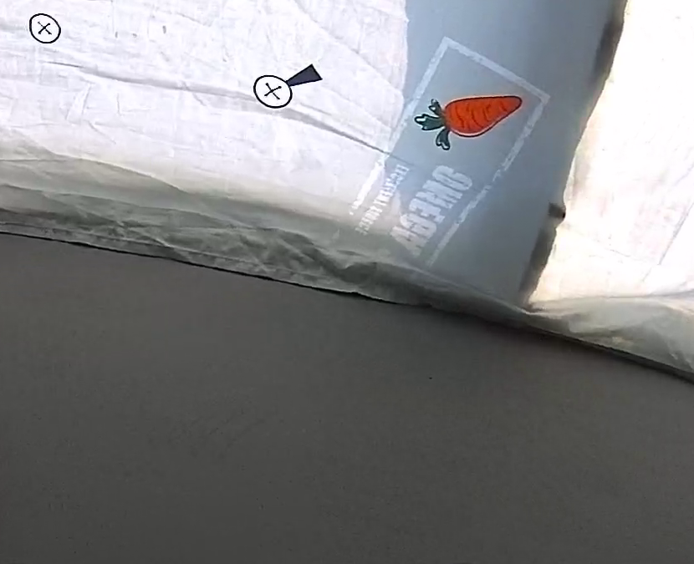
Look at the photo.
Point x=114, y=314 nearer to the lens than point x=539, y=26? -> Nope.
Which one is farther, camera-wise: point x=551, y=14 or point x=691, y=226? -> Point x=691, y=226.
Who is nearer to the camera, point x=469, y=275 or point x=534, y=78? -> Point x=534, y=78.
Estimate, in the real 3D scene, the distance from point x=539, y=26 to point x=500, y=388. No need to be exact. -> Approximately 26cm.
